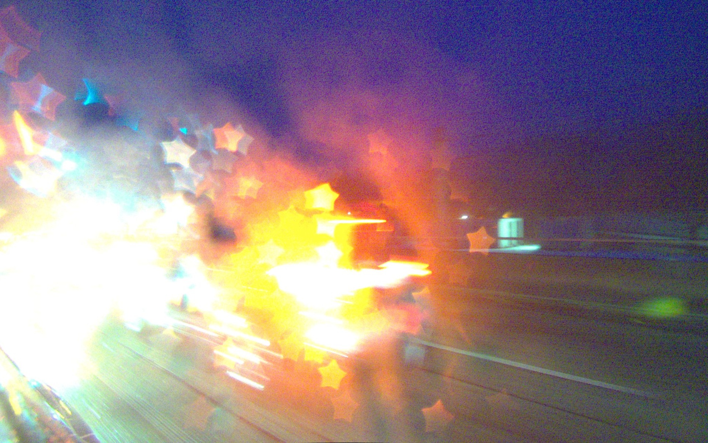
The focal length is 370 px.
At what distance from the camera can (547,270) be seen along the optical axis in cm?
680

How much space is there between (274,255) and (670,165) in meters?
38.6

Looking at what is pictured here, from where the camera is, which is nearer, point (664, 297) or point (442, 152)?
point (664, 297)

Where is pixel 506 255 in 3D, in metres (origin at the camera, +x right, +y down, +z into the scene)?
(3.13, 0.68, 7.29)

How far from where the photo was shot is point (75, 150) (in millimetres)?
23457

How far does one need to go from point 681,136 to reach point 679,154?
3182 mm

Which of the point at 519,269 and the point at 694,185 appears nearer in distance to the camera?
the point at 519,269

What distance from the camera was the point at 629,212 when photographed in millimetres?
66097

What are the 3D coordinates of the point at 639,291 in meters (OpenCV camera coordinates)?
(4.62, 1.10, 5.83)

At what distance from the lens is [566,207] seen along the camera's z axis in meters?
31.8

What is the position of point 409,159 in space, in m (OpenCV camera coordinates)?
(2.08, -2.04, 12.65)

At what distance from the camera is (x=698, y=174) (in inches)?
1150

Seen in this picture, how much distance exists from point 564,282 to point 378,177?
190 feet

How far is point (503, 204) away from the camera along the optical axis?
45664 mm

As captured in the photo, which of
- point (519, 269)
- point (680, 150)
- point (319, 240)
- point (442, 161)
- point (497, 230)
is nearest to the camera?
point (319, 240)

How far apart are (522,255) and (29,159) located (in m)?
27.2

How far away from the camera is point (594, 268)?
634cm

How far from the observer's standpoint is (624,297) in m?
5.93

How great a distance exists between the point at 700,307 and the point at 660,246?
110cm

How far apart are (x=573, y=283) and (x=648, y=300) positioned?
104 cm

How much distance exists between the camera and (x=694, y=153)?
29.3 meters

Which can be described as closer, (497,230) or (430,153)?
(430,153)

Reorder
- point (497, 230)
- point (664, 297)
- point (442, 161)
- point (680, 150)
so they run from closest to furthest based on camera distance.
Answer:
point (664, 297) → point (442, 161) → point (680, 150) → point (497, 230)
